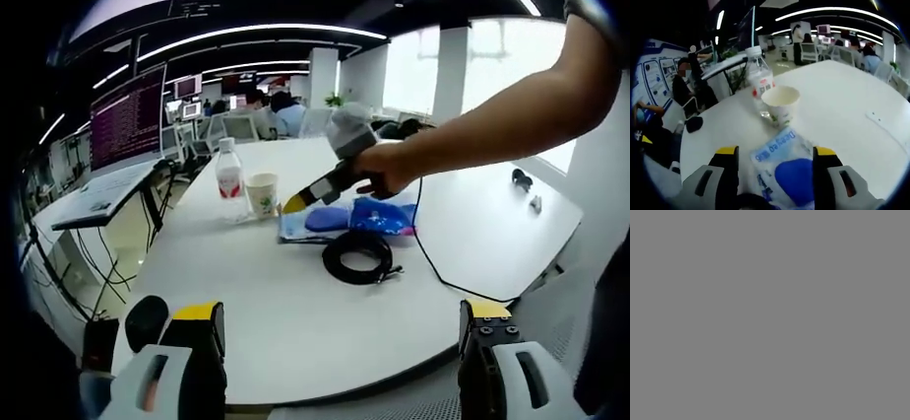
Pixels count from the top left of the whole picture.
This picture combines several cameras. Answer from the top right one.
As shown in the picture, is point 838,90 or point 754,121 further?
point 838,90

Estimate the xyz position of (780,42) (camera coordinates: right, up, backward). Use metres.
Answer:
(0.339, 3.328, -3.988)

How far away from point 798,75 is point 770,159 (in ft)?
1.374

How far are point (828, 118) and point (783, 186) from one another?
0.188m

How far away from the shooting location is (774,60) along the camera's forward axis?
4.110 metres

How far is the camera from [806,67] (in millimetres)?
551

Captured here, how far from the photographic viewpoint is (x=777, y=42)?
4.033 m

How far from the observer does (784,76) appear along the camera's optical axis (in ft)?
1.541

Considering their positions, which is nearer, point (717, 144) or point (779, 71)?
point (717, 144)

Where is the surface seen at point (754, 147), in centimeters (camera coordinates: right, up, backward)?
(-4.4, -8.8, -18.5)

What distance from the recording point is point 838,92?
0.930 ft

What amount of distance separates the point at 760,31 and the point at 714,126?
5.728m

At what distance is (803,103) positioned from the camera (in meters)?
0.271

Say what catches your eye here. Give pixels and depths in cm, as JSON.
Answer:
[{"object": "cup", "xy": [781, 104], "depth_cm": 16.0}, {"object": "packet", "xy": [781, 168], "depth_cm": 13.2}]

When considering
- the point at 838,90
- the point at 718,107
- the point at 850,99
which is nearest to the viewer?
the point at 850,99

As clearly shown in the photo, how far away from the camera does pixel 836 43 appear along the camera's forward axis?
62.63 inches

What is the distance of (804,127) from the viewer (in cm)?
20.5

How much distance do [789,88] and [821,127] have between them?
11.9 cm
